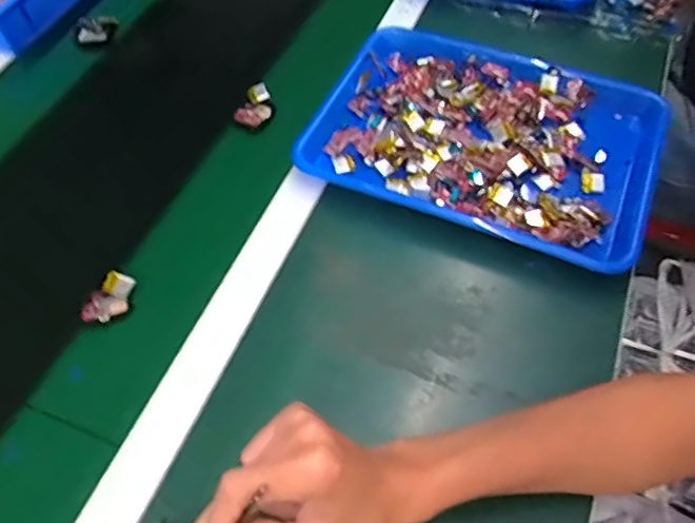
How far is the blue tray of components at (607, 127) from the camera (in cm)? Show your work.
Edge pixels: (335, 86), (653, 194)
True span ≈ 33.9 cm
Span in pixels = sqrt((653 - 335)^2 + (194 - 86)^2) = 336 px
Focal length ≈ 610 px
Distance = focal length * true span / span in pixels = 610 * 33.9 / 336 = 61.5 cm
